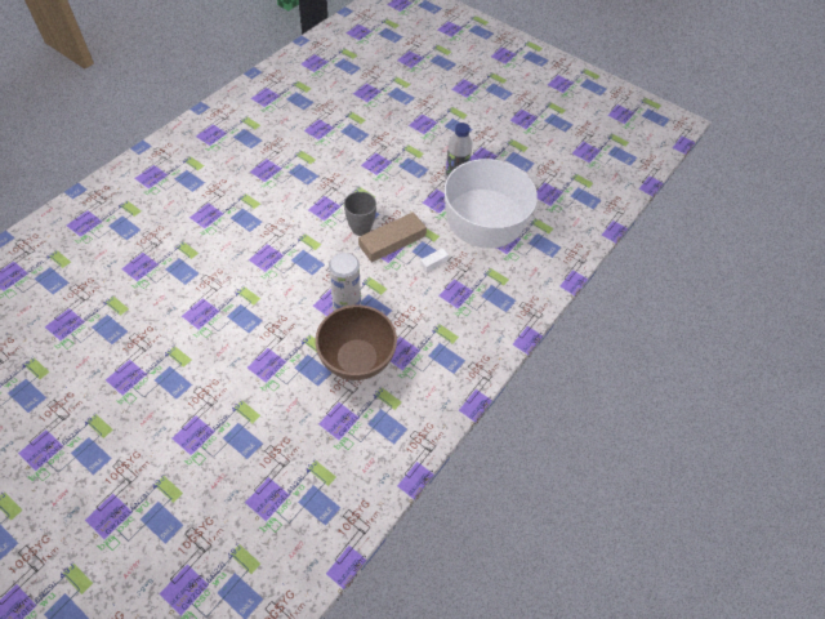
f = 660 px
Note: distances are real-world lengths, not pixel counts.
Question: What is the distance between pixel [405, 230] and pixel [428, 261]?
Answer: 0.083 m

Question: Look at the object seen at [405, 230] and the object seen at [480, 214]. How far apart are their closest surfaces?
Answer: 0.050 m

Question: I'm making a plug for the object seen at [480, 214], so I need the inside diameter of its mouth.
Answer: 0.180 m

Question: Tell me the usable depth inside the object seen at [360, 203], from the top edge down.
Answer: 0.072 m

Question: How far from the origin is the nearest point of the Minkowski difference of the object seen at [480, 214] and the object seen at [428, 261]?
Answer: 0.051 m

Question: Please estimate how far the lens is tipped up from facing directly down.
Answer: 33°

